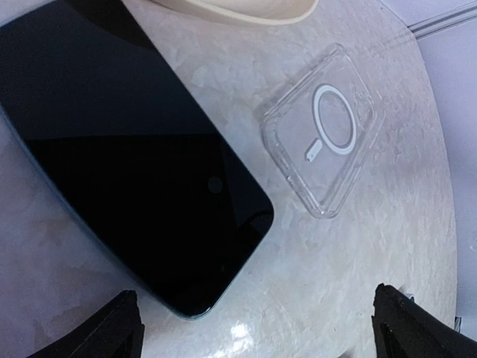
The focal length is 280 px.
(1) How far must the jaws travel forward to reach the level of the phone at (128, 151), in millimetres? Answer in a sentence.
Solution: The approach depth from the fingertips to the phone at (128, 151) is about 30 millimetres.
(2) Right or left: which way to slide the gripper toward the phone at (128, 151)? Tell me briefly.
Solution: The phone at (128, 151) is positioned to the gripper's left.
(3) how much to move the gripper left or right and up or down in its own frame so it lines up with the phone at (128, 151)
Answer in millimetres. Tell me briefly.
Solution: Shift 48 millimetres to the left and 50 millimetres up.
